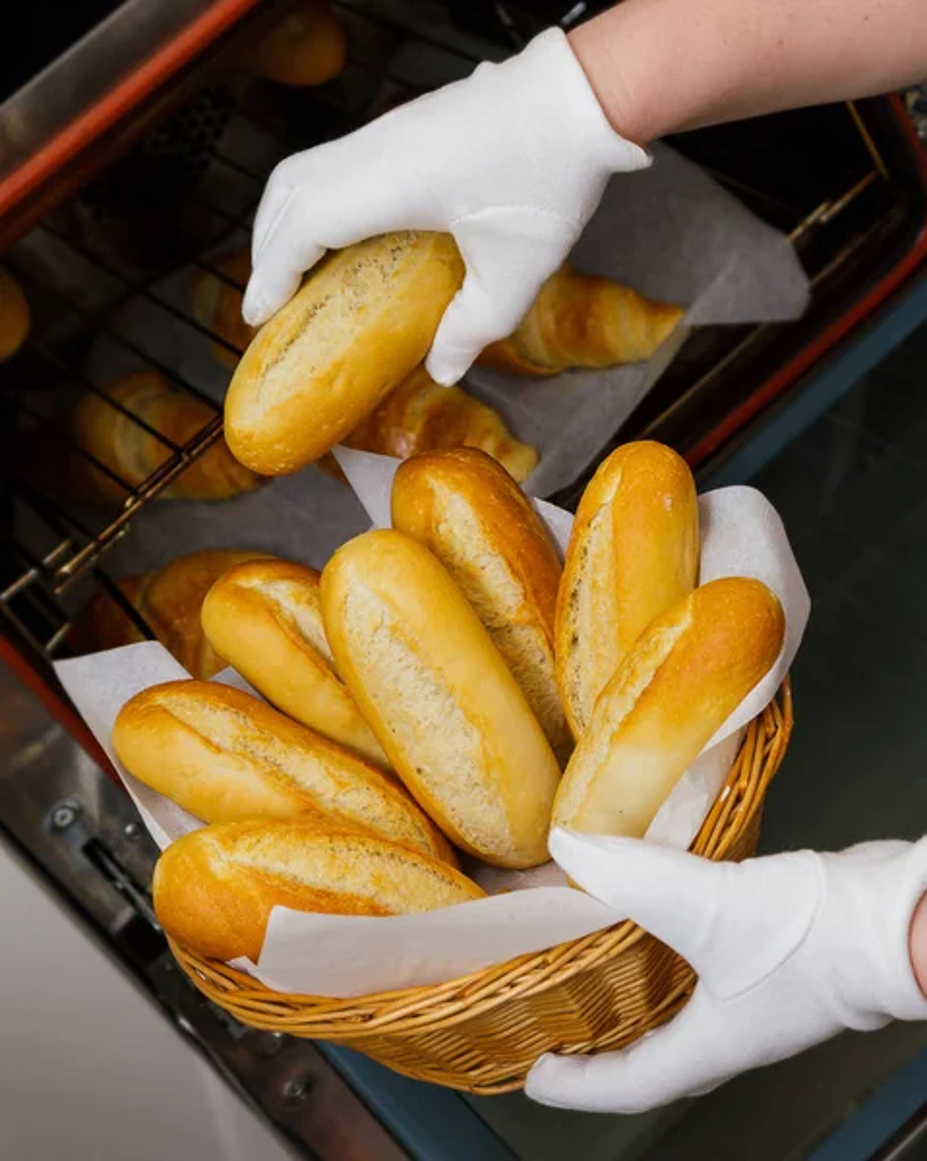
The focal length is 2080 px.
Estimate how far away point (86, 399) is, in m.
1.13
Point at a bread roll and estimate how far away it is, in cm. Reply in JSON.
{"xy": [256, 763], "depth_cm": 90.1}
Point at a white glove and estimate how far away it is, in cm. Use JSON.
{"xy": [457, 184], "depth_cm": 90.9}
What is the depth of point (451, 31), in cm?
118.1
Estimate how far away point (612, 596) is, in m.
0.90
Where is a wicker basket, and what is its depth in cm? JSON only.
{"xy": [533, 983], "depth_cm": 82.1}
